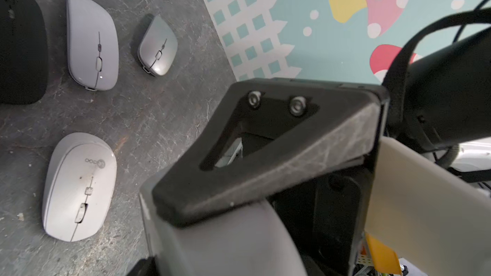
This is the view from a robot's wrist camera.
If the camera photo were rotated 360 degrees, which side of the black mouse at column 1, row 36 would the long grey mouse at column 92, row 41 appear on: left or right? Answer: right
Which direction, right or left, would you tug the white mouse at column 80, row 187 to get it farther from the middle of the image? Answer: left
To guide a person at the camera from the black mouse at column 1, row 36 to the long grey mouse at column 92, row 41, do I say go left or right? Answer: right
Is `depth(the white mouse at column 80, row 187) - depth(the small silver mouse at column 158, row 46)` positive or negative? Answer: negative
